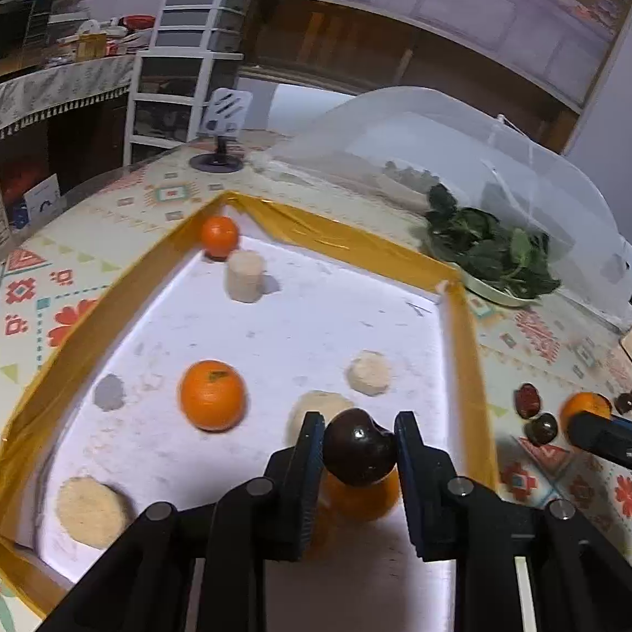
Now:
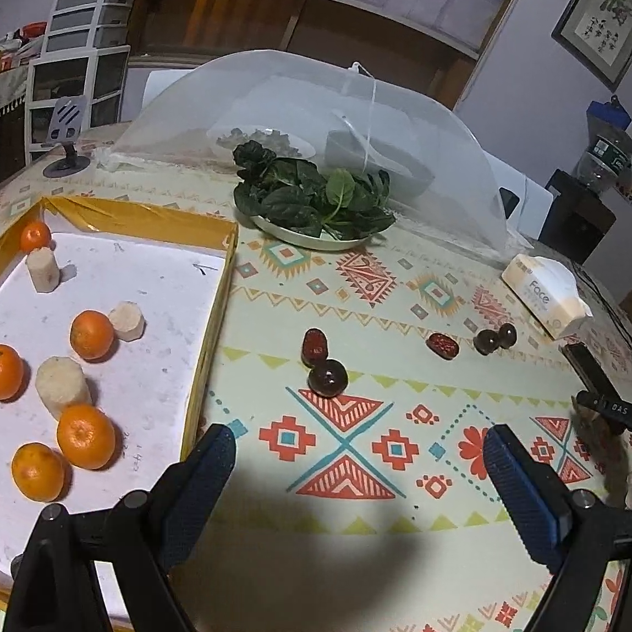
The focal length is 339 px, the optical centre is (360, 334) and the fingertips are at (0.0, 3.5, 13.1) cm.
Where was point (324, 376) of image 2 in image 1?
[544, 428]
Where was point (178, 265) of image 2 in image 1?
[392, 301]
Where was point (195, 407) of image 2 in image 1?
[486, 457]
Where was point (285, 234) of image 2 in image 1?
[475, 285]
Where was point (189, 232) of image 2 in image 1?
[404, 268]
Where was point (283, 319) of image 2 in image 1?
[495, 370]
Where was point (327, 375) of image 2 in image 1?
[547, 428]
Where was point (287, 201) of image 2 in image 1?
[487, 254]
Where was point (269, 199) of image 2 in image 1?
[475, 250]
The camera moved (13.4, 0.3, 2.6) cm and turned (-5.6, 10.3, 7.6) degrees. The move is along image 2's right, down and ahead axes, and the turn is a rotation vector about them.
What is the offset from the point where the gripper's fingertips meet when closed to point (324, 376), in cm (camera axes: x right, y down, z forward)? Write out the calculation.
Same point in image 1: (544, 428)
Lens distortion: too large to triangulate
Depth: about 23.2 cm
Right of the camera = (x - centre x) * depth / focal length = (324 - 360) * 23.2 / 339 = -2.5 cm
Down from the camera = (y - centre y) * depth / focal length = (376 - 334) * 23.2 / 339 = 2.9 cm
From the fingertips = (right, down, depth) - fingertips = (-2.5, 2.9, 23.2) - (0.0, 3.5, 13.1) = (-2.5, -0.6, 10.1) cm
If I closed now, would that point be between the fingertips? no
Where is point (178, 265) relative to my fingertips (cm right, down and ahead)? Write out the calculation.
Same point in image 1: (392, 301)
Lens distortion: too large to triangulate
Depth: about 27.1 cm
Right of the camera: about -16.5 cm
Down from the camera: about -6.2 cm
From the fingertips = (right, down, depth) - fingertips = (-16.5, -6.2, 27.1) - (0.0, 3.5, 13.1) = (-16.5, -9.7, 14.0) cm
If I closed now, would that point be between the fingertips? no
